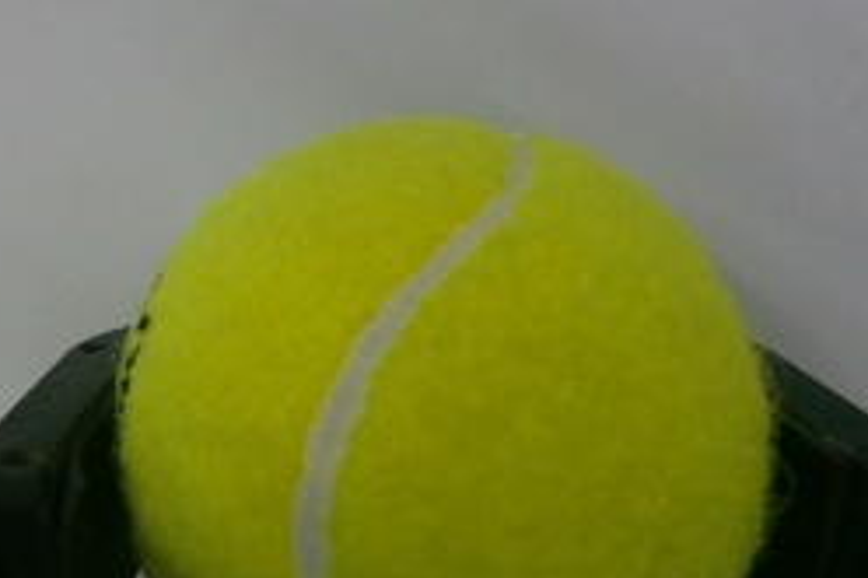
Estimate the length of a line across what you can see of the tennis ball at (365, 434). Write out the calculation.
True size ≈ 5.9 cm
Endpoints: (120, 434), (768, 434)
Apparent size = 768 − 120 = 648 px
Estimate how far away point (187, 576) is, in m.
0.065
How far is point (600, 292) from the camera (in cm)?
6.1
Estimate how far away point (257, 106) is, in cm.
12.7
